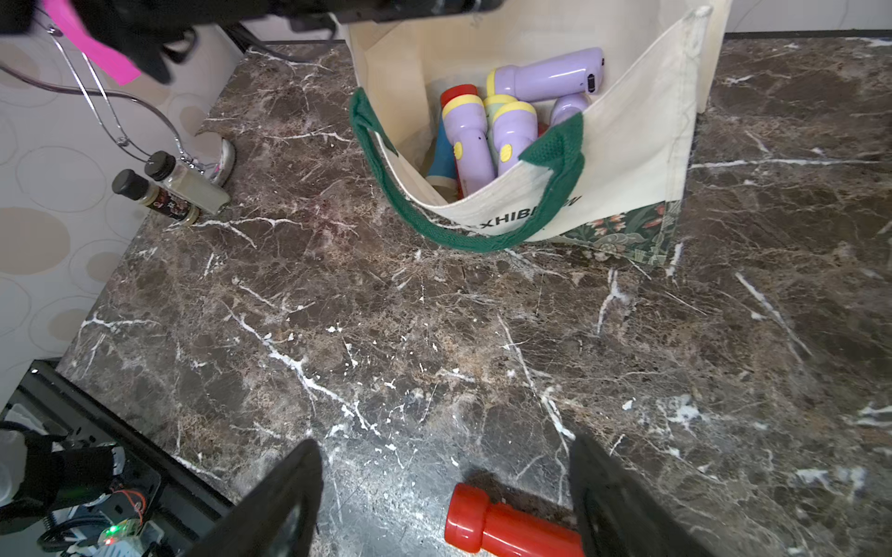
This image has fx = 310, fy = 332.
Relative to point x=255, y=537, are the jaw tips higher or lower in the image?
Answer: In the image, the jaw tips appear higher than point x=255, y=537.
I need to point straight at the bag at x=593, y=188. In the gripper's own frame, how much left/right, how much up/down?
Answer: Move 10.9 cm to the right and 3.9 cm up.
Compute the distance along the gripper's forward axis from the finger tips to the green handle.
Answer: 12.0 cm from the fingertips.
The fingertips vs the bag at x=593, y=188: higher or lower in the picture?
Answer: The fingertips are lower in the picture.
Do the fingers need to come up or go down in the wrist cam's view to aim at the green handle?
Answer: The answer is up.
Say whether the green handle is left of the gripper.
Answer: nope
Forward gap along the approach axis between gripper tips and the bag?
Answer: 17.3 cm forward.
